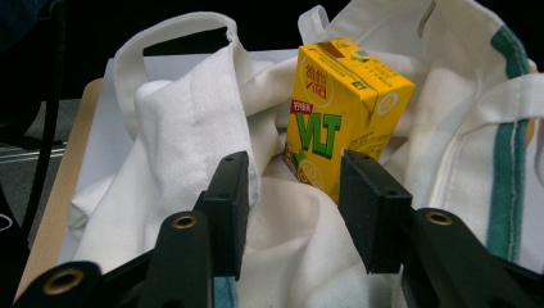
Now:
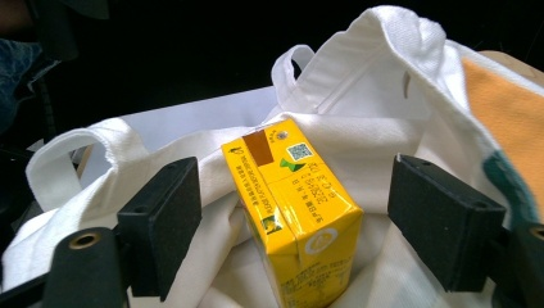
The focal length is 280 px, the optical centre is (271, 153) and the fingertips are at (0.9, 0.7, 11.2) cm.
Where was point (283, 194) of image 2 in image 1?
[360, 72]
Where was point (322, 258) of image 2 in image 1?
[378, 126]
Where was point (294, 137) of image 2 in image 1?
[355, 46]
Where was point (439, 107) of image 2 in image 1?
[457, 19]
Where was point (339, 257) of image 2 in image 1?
[385, 131]
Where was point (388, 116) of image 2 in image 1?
[402, 54]
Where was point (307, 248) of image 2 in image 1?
[379, 106]
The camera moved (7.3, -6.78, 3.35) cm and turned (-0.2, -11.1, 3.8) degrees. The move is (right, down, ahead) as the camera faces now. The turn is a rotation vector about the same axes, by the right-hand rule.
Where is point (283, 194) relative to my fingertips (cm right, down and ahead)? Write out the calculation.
In image 1: (360, 72)
Lens distortion: small
With the camera's turn undone = (360, 72) rotated by (0.2, 11.1, -3.8) degrees = (418, 56)
Shift in y = 56 − 194 = -138 px
Pixels from centre = 56 − 153 = -97 px
Depth = (focal length × move down − pixels from centre × move ahead) / shift = (280 × (-6.78) − (-97) × 3.35) / (-138) = (-1898.4 − (-324.95)) / (-138) = -1573.45 / (-138) = 11.4 cm
Right of the camera = (x − centre x) × depth / focal length = (283 − 271) × 11.4 / 280 = 0.5 cm
Down from the camera = (y − centre y) × depth / focal length = (194 − 153) × 11.4 / 280 = 1.7 cm
Offset = (right, down, depth) − fingertips = (0.5, 1.7, 11.4) − (0.9, 0.7, 11.2) = (-0.4, 1.0, 0.2) cm
Between the fingers? maybe
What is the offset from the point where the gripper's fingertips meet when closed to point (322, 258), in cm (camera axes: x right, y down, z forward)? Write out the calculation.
In image 1: (378, 126)
Lens distortion: small
With the camera's turn undone = (378, 126) rotated by (0.2, 11.1, -3.8) degrees = (444, 113)
Shift in y = 113 − 258 = -145 px
Pixels from centre = 113 − 153 = -40 px
Depth = (focal length × move down − pixels from centre × move ahead) / shift = (280 × (-6.78) − (-40) × 3.35) / (-145) = (-1898.4 − (-134)) / (-145) = -1764.4 / (-145) = 12.2 cm
Right of the camera = (x − centre x) × depth / focal length = (322 − 271) × 12.2 / 280 = 2.2 cm
Down from the camera = (y − centre y) × depth / focal length = (258 − 153) × 12.2 / 280 = 4.6 cm
Offset = (right, down, depth) − fingertips = (2.2, 4.6, 12.2) − (0.9, 0.7, 11.2) = (1.3, 3.9, 1.0) cm
Between the fingers? no
